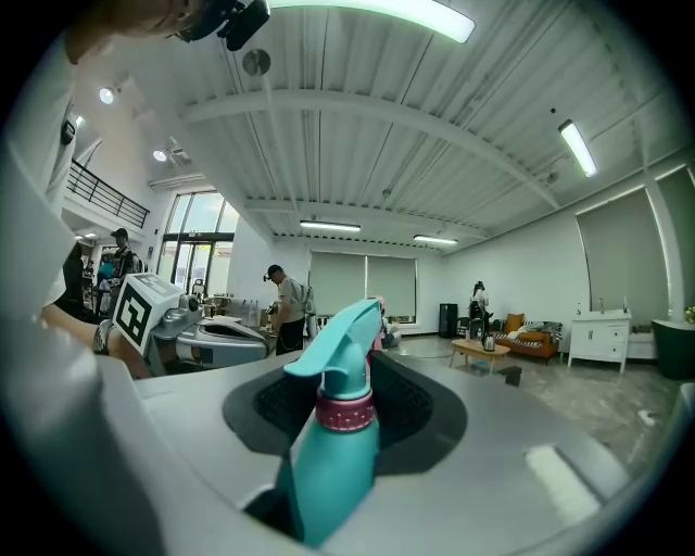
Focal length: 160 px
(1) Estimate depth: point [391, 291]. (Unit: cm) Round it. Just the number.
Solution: 505
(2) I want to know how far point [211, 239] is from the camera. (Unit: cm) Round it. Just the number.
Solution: 458
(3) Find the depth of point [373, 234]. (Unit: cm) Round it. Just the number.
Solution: 446
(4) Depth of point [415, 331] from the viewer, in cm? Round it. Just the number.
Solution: 482
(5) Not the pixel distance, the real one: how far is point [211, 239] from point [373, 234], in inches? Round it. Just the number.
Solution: 211
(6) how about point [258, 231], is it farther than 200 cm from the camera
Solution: Yes.
